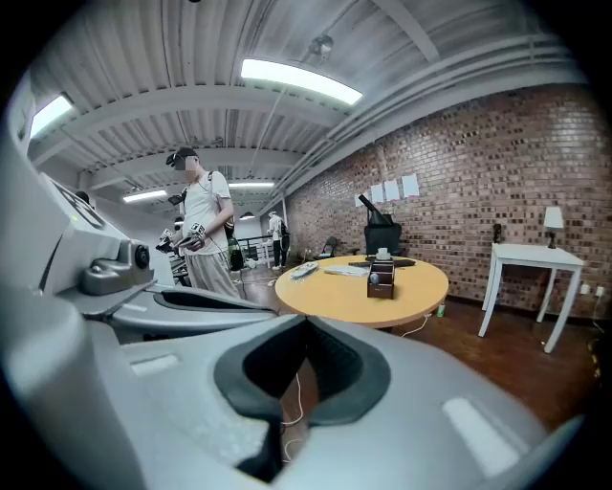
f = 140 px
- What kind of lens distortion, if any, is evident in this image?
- Strong wide-angle (fisheye) distortion
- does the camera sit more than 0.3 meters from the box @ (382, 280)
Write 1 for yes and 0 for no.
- 1
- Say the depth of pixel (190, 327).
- The distance between the lens and pixel (190, 327) is 0.06 meters.
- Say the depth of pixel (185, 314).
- As far as I can tell, pixel (185, 314) is 0.06 meters from the camera.
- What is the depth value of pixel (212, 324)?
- As far as I can tell, pixel (212, 324) is 0.07 meters from the camera.
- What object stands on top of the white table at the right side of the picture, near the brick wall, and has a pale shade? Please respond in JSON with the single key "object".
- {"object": "table lamp"}
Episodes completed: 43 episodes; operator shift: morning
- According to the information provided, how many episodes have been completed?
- 43 episodes
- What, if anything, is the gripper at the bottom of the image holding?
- Nothing
